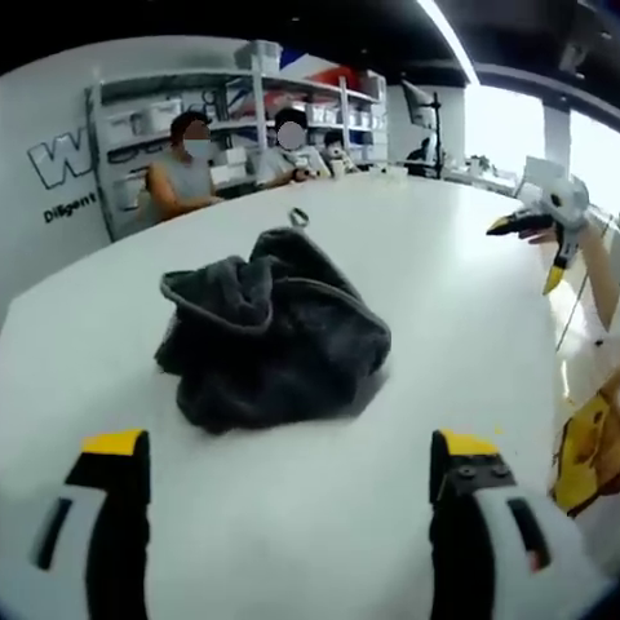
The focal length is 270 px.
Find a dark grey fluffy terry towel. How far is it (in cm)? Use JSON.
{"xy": [273, 342], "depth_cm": 25.9}
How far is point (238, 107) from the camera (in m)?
2.35
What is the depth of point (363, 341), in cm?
25.5
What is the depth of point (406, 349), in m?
0.30
